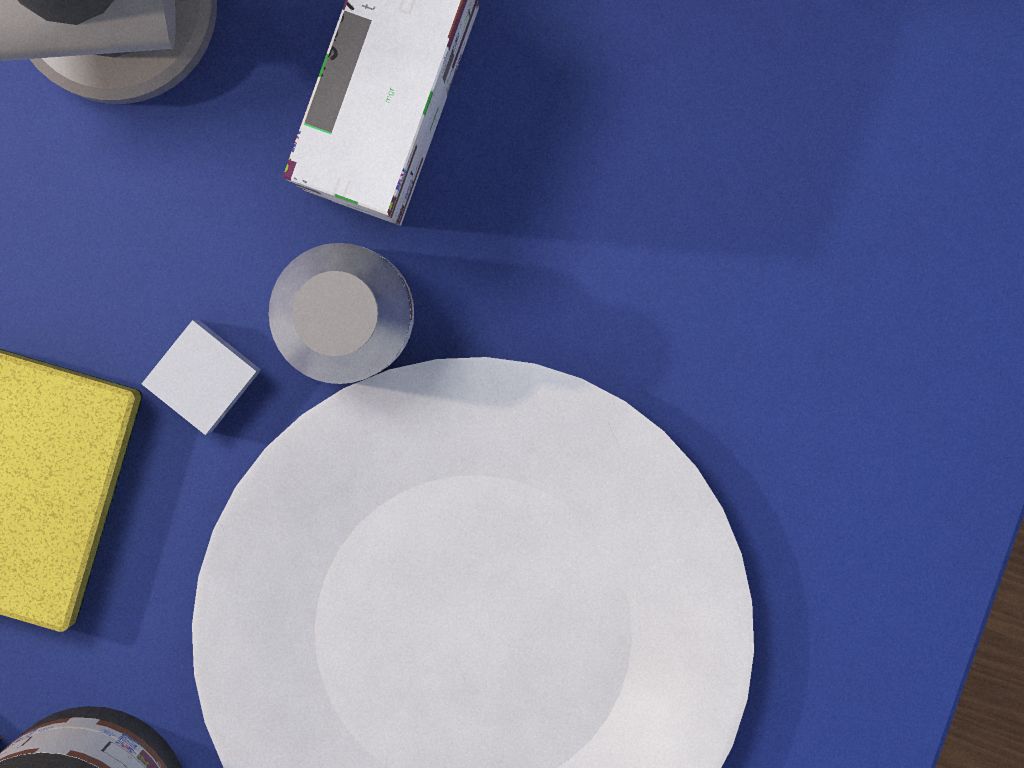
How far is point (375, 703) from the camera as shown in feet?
4.683

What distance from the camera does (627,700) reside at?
142.7 centimetres

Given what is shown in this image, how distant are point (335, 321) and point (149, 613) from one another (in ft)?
0.593

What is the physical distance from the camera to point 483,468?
1425 millimetres

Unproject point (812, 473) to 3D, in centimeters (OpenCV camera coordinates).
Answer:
(11.5, 3.4, 143.0)

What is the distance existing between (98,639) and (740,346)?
0.889ft

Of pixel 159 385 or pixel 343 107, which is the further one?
pixel 159 385

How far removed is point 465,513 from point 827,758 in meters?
0.168

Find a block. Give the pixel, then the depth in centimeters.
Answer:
(201, 376), 139.8 centimeters

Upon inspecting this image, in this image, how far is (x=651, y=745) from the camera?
4.661 ft

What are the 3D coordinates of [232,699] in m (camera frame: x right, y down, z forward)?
(-0.106, 0.120, 1.412)

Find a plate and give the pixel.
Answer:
[473, 585]

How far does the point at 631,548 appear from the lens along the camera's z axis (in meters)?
1.424

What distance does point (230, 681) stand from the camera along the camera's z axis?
4.634 feet

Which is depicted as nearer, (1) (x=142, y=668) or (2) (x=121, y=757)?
(2) (x=121, y=757)

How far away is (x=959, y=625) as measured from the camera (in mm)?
1432

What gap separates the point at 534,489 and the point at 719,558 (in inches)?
3.00

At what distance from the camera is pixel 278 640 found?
1.422 m
